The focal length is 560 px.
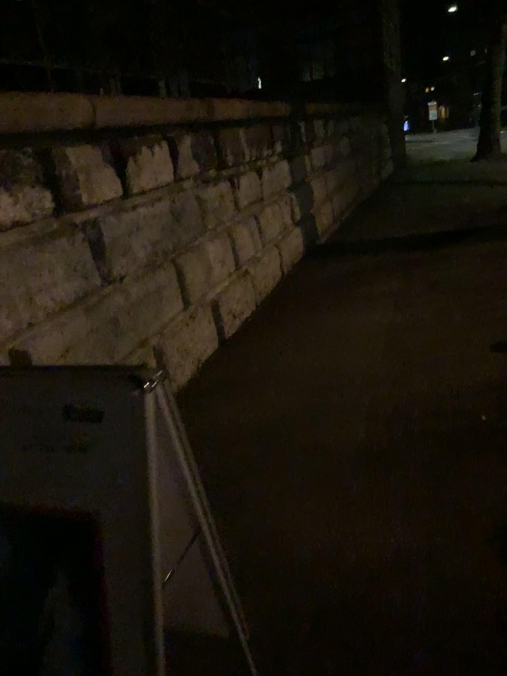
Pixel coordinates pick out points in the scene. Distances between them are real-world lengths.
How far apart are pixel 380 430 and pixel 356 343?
4.51 ft

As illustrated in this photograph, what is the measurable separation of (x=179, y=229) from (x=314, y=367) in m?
1.42

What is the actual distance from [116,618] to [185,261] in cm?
336

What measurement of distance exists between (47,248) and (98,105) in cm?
89

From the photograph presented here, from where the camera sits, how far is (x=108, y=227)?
3324mm

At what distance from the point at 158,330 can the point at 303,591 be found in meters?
2.11

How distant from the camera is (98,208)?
10.6ft

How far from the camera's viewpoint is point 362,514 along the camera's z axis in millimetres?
2377

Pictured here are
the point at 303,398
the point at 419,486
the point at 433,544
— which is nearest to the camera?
the point at 433,544

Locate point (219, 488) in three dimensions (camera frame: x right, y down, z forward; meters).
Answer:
(-0.16, 0.75, 2.69)

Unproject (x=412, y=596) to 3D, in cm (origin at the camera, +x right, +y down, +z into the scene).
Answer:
(54, 91, 193)

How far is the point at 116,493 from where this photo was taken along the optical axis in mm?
1020

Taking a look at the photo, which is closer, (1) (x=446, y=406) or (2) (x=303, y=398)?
(1) (x=446, y=406)

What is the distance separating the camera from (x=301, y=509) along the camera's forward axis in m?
2.45

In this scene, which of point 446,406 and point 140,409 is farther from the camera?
point 446,406

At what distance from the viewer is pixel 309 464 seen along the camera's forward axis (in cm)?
281

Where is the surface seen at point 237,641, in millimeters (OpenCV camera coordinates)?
(-42, 889, 1614)

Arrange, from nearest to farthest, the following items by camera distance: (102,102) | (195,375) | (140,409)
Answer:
(140,409)
(102,102)
(195,375)

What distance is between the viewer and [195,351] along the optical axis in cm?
425

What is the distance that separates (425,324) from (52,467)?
12.9ft

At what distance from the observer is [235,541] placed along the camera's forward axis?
7.54 feet

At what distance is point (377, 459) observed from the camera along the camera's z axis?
278 cm
